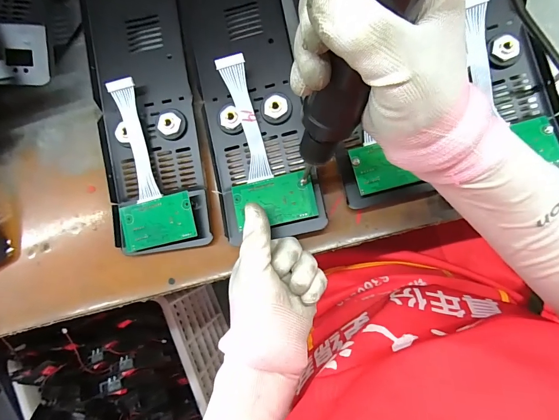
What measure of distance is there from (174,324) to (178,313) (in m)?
0.034

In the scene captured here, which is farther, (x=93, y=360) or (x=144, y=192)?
(x=93, y=360)

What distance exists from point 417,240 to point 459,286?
9.7 cm

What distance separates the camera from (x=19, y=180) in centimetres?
36.8

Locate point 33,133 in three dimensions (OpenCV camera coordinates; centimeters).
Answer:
(-26.9, -8.3, 36.5)

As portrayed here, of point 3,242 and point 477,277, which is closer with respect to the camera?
point 3,242

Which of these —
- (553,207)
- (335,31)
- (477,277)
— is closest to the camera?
(335,31)

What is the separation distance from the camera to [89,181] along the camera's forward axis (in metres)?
0.358

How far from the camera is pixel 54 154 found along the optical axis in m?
0.357

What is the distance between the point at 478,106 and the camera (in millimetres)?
174

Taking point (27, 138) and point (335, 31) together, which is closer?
point (335, 31)

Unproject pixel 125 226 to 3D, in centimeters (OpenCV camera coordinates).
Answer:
(-15.1, 1.7, 32.8)

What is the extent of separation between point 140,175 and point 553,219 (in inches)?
13.03

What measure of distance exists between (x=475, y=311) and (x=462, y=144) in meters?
0.222

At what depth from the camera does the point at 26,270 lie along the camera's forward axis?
0.361 m

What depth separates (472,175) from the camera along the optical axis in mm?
195

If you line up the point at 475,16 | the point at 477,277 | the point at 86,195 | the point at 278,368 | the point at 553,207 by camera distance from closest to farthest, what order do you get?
the point at 553,207 < the point at 278,368 < the point at 475,16 < the point at 86,195 < the point at 477,277

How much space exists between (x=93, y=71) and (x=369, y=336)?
36.4cm

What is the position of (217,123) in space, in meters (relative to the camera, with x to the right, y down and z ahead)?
(-0.061, -0.085, 0.328)

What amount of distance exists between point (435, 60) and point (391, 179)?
0.155 meters

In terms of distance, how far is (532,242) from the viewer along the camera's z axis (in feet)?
0.722

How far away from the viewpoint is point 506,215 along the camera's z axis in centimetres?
21.4

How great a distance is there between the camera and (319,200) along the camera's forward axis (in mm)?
309
